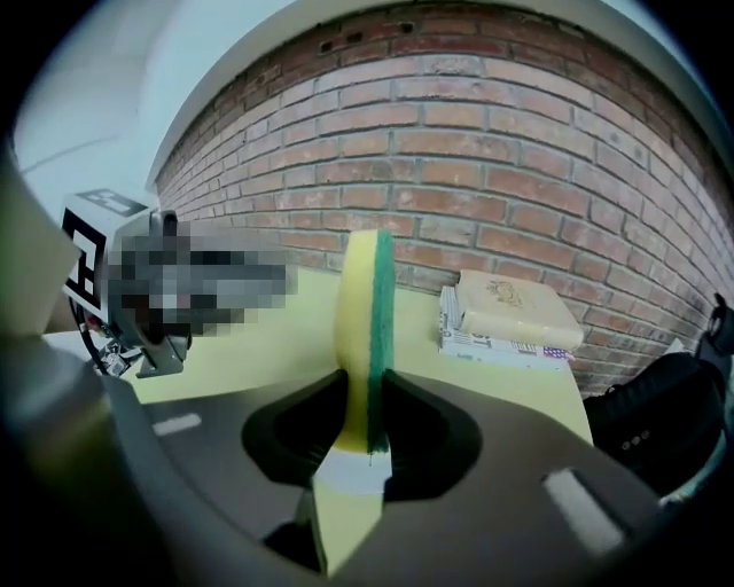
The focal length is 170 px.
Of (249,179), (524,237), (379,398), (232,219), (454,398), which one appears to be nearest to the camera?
(454,398)

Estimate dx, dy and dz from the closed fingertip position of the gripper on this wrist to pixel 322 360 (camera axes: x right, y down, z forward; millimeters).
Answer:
(-65, 60, 150)

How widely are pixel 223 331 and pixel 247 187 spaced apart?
0.489 metres

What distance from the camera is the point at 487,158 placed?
236mm

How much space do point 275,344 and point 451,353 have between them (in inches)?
11.80

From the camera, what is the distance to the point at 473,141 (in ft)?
0.759

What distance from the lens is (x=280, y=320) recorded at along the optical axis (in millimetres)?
334

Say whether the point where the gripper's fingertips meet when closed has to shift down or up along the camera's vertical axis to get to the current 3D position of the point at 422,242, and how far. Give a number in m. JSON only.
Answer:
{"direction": "up", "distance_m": 0.153}

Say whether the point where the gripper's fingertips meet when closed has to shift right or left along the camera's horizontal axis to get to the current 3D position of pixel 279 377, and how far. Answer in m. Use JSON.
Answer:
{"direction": "left", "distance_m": 0.126}

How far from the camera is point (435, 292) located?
1.326 ft

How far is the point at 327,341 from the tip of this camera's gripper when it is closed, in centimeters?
20.0

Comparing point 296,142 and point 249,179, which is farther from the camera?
point 249,179

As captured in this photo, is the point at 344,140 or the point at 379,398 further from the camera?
the point at 344,140

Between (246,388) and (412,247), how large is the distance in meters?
0.406

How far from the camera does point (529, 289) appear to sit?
0.272m

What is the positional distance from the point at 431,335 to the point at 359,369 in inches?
9.36

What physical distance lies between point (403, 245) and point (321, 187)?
0.248 m

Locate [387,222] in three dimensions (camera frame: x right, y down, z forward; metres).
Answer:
(0.041, -0.146, 0.374)

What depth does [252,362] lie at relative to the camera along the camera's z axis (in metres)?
0.242

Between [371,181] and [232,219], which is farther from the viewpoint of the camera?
[232,219]

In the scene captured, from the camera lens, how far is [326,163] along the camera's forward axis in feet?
1.156

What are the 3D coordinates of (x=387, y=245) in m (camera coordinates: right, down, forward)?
(0.013, -0.031, 0.125)

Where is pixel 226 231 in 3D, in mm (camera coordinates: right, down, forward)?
(-645, -260, 638)

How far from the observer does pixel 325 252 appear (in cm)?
47.8

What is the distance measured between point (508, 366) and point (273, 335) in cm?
41.5

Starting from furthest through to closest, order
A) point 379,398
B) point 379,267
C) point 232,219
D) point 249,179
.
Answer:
point 232,219 → point 249,179 → point 379,267 → point 379,398

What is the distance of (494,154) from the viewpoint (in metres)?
0.226
